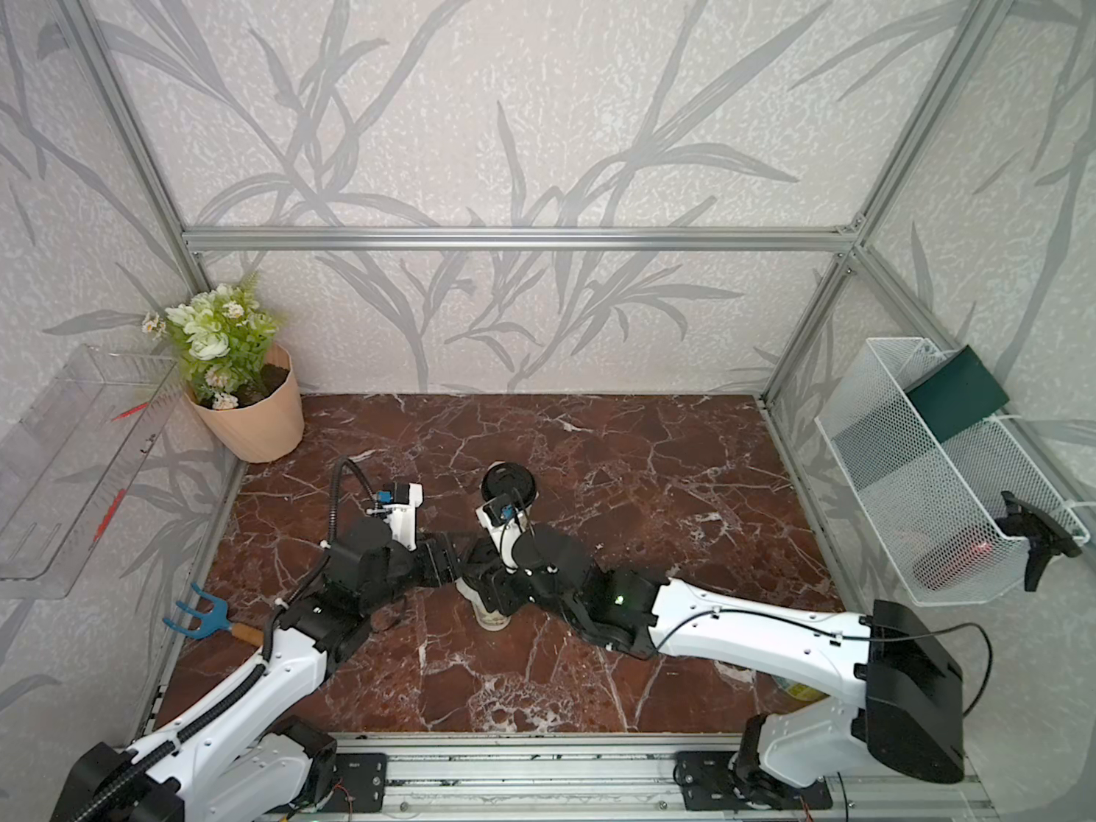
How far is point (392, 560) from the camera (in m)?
0.695
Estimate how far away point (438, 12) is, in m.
0.734
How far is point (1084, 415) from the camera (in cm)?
62.2
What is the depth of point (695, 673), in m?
0.852
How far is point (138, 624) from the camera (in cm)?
87.6
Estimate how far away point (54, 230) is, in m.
0.714
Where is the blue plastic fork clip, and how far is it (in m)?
(215, 621), 0.902 m
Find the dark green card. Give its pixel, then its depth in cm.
(958, 393), 73.9 cm
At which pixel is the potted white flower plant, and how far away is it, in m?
(244, 382), 1.057 m
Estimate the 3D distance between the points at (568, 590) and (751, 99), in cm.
78.1
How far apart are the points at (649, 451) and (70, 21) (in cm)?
113.1
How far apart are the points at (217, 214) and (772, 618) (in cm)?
102.1
